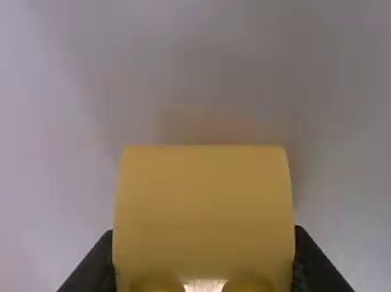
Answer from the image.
[request] Please find the distance between the brick @ 204,210 and the gripper's fingertips. Use inches.
[reply] 0.9
